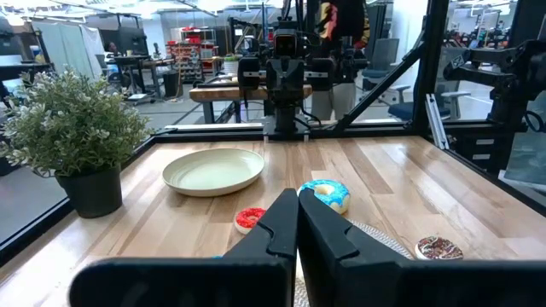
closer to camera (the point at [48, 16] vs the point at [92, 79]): point at [92, 79]
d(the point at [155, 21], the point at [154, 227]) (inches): 189
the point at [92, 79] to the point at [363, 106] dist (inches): 25
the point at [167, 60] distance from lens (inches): 173
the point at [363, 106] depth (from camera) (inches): 31
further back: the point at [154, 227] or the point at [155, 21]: point at [155, 21]
